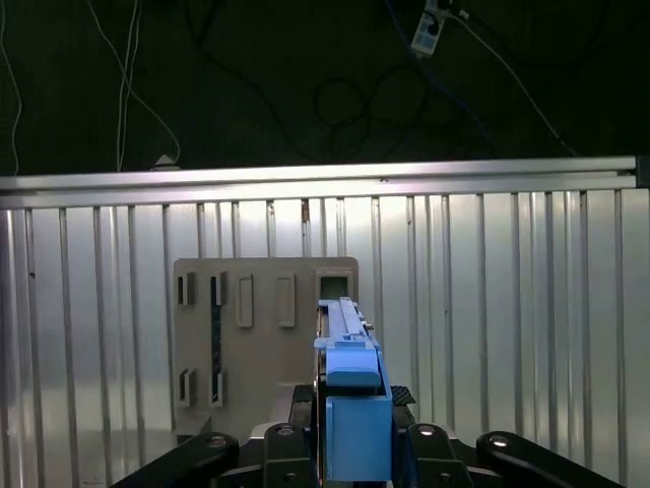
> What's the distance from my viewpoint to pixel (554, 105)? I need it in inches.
about 50.8 in
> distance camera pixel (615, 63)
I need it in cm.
about 128.6 cm
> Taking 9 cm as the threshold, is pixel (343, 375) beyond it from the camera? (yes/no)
yes
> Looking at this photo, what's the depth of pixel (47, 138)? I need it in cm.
about 131.2 cm
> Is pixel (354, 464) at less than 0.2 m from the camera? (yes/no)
yes
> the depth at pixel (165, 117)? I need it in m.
about 1.301 m
